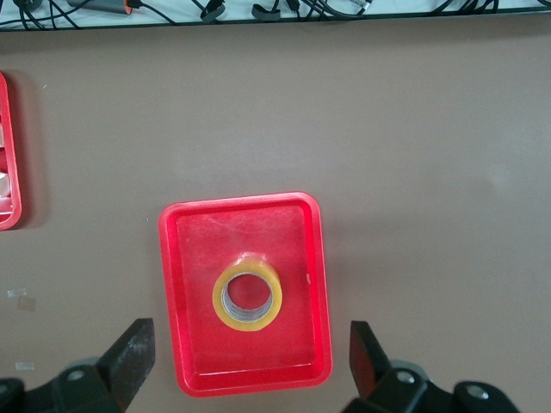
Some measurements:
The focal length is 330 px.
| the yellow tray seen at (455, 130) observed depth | No yellow tray in this image. |
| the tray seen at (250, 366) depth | 0.591 meters. |
